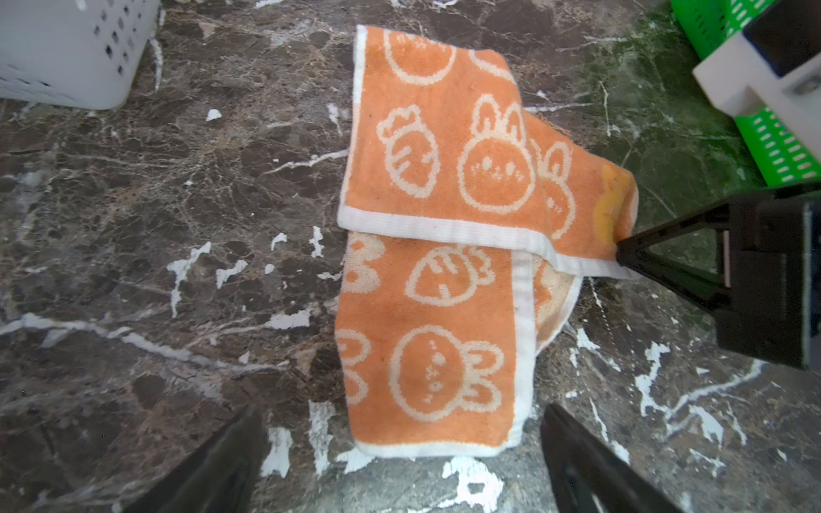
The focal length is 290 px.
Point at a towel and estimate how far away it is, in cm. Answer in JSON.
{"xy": [483, 212], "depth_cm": 19.0}
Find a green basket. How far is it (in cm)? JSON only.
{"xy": [711, 20], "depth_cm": 26.2}
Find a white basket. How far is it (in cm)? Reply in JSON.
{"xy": [72, 45], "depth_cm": 15.0}
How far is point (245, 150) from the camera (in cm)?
20.3
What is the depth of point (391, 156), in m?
0.195
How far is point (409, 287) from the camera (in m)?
0.180
